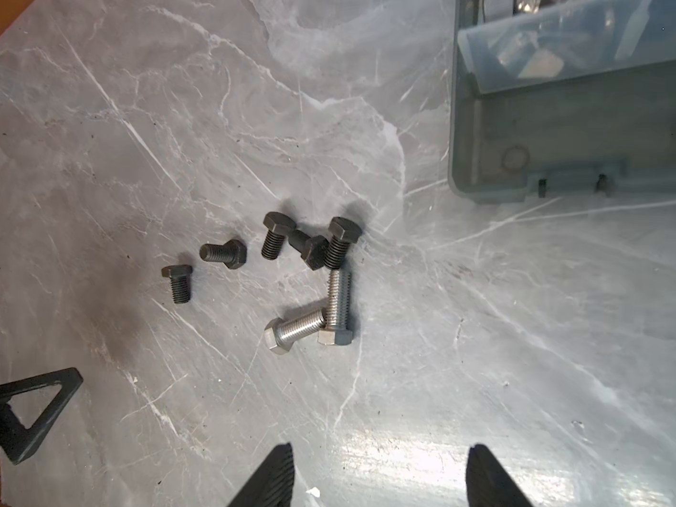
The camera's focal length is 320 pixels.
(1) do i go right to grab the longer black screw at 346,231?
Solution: No
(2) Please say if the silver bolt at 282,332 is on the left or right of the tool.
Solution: Left
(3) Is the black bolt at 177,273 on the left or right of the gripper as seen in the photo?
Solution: Left
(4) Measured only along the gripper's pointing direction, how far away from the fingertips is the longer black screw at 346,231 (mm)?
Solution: 146 millimeters
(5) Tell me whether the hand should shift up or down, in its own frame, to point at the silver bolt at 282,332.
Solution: Down
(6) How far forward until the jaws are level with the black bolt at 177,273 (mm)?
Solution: 210 millimeters
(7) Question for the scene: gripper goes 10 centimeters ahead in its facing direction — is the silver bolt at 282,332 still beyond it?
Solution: Yes
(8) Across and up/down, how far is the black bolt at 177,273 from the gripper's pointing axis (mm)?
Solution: Left: 185 millimeters, then down: 43 millimeters
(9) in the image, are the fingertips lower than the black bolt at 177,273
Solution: Yes
